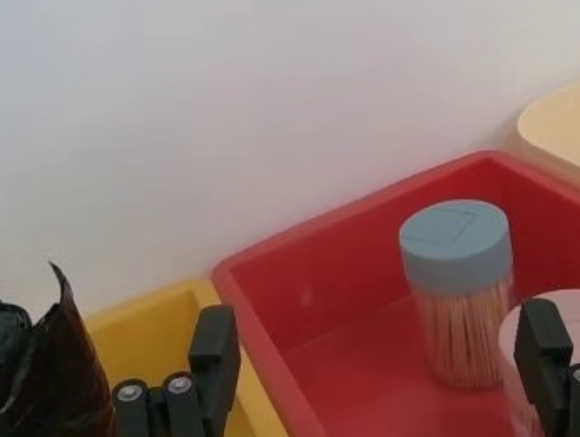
Judging by depth only, is the spot at pixel (279, 233) nearer to the viewer than the spot at pixel (336, 434)?
Answer:
no
the depth at the spot at pixel (146, 158) (m)?
Answer:
roughly 0.33 m
Guess how far the spot at pixel (74, 7) is from the lens. Answer in m.
Answer:
roughly 0.30 m
Could you check if the spot at pixel (171, 96) is closer to the camera than 0.42 m?
Answer:
yes
Find the distance between the spot at pixel (269, 27) and the camera. Answer in m.
Answer:
roughly 0.34 m
How far would I have to move to get from the spot at pixel (248, 315) to the spot at pixel (74, 7) in a straight line (m)?
Answer:
roughly 0.15 m
Report the depth value at the spot at pixel (248, 315). Answer in m.
Answer:
roughly 0.30 m
